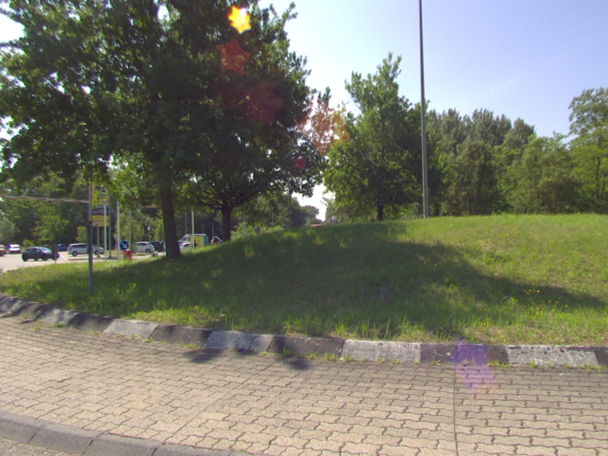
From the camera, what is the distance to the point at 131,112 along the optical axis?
1082 centimetres

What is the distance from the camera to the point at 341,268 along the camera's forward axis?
31.3 feet

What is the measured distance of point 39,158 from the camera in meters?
10.5

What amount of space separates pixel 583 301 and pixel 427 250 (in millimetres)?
3301

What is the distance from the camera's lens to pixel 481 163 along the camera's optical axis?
39878 mm

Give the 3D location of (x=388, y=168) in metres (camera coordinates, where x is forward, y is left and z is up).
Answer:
(23.85, -4.12, 2.82)

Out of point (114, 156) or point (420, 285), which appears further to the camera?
point (114, 156)

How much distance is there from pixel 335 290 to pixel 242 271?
9.84 ft

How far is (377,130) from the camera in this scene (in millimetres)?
25978

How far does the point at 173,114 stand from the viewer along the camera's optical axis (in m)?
9.76

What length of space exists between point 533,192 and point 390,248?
1080 inches

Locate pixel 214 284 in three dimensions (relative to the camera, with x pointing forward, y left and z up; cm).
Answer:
(955, 168, -104)

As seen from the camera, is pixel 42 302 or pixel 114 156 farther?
pixel 114 156

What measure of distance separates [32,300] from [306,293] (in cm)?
432

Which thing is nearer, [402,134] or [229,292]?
[229,292]

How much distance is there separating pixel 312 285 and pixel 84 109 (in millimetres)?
6815

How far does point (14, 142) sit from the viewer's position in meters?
10.7

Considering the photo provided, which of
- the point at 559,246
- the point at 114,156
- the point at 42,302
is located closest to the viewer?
the point at 42,302

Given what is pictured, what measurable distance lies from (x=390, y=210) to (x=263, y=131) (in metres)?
19.8

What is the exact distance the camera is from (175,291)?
29.1 ft

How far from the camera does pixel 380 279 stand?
8.40m

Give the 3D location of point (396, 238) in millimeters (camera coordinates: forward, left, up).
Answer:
(11203, -2115, -227)

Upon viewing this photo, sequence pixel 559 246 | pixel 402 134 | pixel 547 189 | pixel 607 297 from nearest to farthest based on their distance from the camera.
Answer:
pixel 607 297
pixel 559 246
pixel 402 134
pixel 547 189
